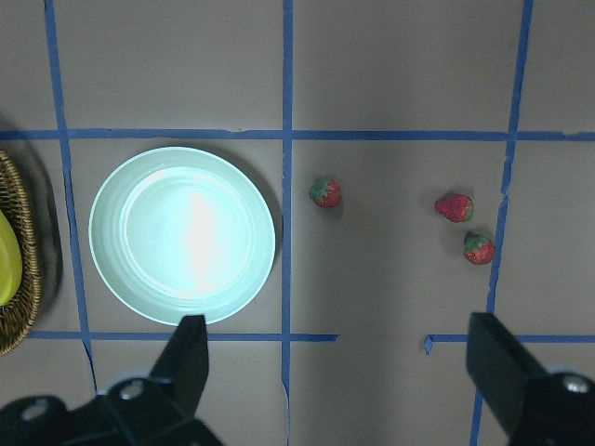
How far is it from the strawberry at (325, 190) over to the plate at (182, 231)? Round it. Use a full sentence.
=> The 3D distance between the strawberry at (325, 190) and the plate at (182, 231) comes to 0.16 meters.
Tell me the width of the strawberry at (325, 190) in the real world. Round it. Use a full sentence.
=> Measured across, the strawberry at (325, 190) comes to 0.03 meters.
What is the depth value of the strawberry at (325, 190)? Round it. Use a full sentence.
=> The strawberry at (325, 190) lies at roughly 0.44 meters from the camera.
